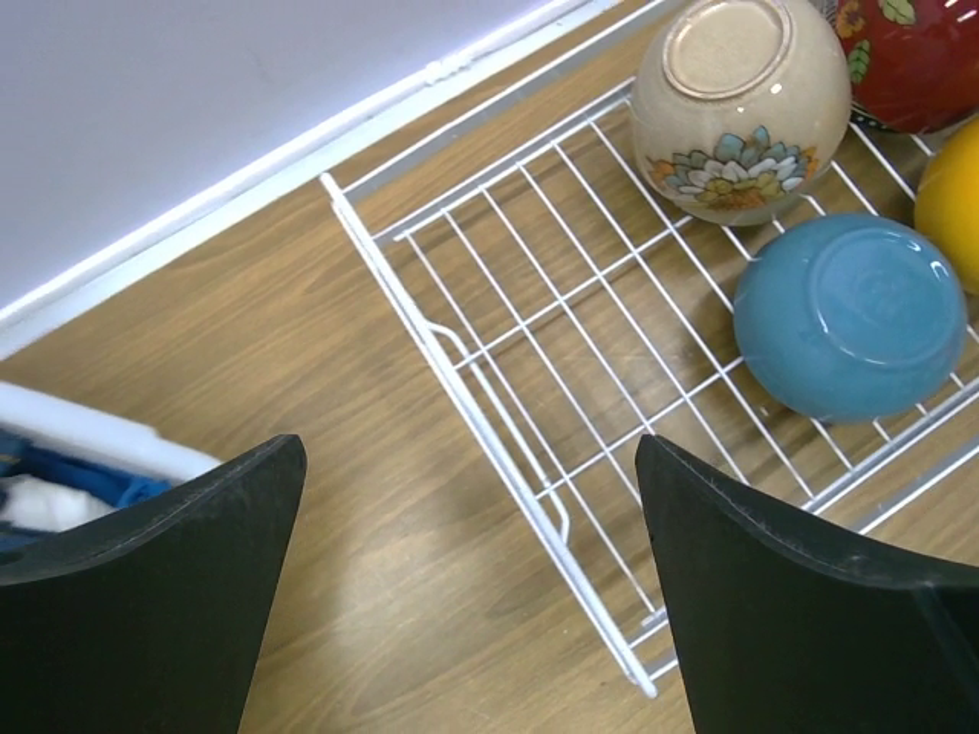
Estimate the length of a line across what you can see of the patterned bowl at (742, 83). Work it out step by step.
True size: about 10.7 cm
Edges: (632, 112), (848, 112)
Size in the image = 848 - 632 = 216 px
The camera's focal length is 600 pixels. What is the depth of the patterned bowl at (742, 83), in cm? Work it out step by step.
Distance from the camera = focal length * true size / size in the image = 600 * 10.7 / 216 = 29.7 cm
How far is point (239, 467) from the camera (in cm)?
11.9
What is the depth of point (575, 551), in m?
0.36
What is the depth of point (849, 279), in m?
0.30
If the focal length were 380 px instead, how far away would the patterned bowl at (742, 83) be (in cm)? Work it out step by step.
Distance from the camera = focal length * true size / size in the image = 380 * 10.7 / 216 = 18.8 cm
